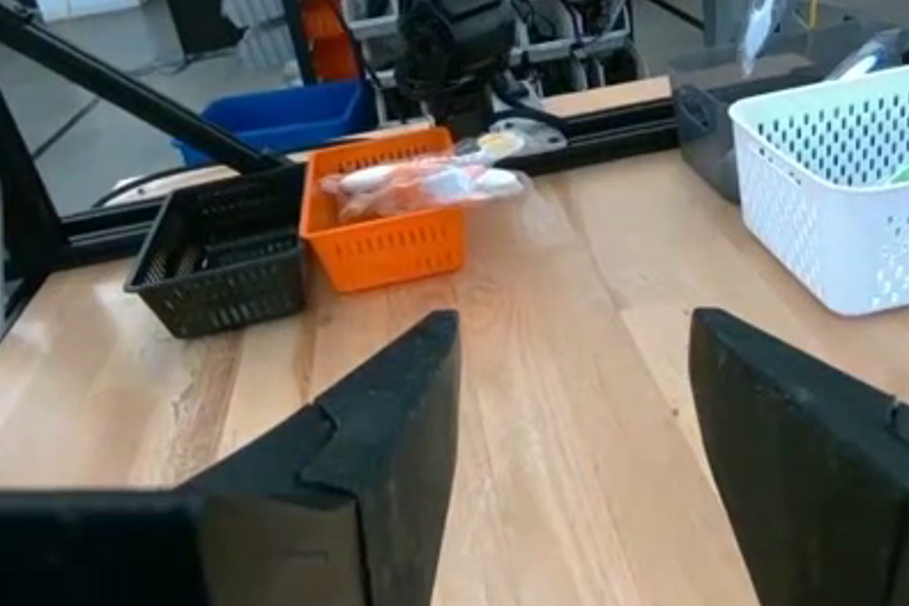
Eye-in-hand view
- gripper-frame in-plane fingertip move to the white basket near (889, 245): right: 190 mm, then down: 96 mm
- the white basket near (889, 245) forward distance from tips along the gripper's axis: 257 mm
